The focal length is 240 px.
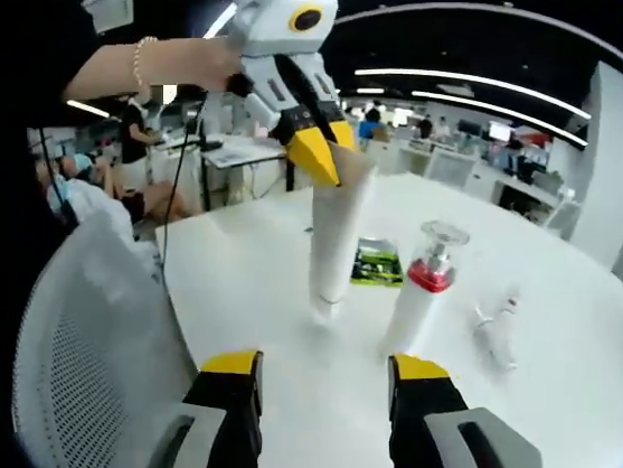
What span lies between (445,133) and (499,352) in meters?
5.751

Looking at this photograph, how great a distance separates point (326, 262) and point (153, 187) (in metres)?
1.562

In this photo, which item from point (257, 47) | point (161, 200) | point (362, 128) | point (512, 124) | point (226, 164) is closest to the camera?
point (257, 47)

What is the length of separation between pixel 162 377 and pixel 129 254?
0.184 meters

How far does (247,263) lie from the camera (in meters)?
0.405

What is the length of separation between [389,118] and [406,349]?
5769 mm

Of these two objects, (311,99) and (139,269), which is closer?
(311,99)

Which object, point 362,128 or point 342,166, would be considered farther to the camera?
point 362,128

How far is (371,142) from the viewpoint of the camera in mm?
2821

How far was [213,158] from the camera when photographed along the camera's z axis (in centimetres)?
69.5

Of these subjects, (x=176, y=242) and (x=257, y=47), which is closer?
(x=257, y=47)

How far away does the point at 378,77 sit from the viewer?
15.449ft

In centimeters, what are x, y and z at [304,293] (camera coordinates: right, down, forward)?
(-1.0, 8.9, 34.3)

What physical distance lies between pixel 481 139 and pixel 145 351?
5.749m

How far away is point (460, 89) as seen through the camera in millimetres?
3825

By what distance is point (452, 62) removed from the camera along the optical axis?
3061 mm

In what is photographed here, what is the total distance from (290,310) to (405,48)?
499.2cm

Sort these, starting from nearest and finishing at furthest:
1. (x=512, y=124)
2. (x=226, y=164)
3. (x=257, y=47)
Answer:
(x=257, y=47) → (x=226, y=164) → (x=512, y=124)

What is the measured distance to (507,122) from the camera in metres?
3.441

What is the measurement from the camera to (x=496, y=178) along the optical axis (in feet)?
5.815

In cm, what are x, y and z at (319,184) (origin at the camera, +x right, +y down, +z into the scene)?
(0.6, -4.0, 18.7)

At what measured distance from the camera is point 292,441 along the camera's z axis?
153 mm

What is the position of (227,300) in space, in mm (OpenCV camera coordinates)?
(-124, 96, 322)
